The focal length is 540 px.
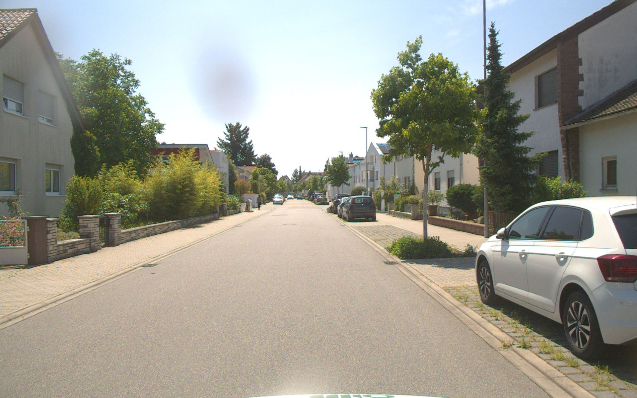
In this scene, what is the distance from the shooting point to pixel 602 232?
4941mm

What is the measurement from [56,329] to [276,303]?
277cm

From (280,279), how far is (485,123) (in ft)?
34.3

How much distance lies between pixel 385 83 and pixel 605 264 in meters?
10.5

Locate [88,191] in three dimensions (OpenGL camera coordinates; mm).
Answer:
(-9299, 176, -21164)

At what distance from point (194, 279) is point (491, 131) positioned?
11.4 meters

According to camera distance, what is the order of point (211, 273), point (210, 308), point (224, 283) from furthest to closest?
point (211, 273)
point (224, 283)
point (210, 308)

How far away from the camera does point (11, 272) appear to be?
11.1 m

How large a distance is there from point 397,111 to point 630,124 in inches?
275

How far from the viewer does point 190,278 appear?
1017 centimetres

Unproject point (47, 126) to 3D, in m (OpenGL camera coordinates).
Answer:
(-11.44, 2.76, -22.22)

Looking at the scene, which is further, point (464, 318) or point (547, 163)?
point (547, 163)

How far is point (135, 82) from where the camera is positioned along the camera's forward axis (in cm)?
3394

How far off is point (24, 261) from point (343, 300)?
824 cm

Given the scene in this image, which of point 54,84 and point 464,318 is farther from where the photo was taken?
point 54,84

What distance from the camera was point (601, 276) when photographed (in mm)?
4758

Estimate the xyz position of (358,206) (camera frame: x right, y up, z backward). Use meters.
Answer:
(2.05, -0.60, -31.81)

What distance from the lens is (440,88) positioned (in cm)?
1309

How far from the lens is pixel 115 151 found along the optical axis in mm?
30881

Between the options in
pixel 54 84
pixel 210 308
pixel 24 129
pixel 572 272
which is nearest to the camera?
pixel 572 272

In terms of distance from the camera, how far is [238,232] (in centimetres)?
2345

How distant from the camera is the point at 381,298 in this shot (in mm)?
8056

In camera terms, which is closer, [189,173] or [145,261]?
[145,261]
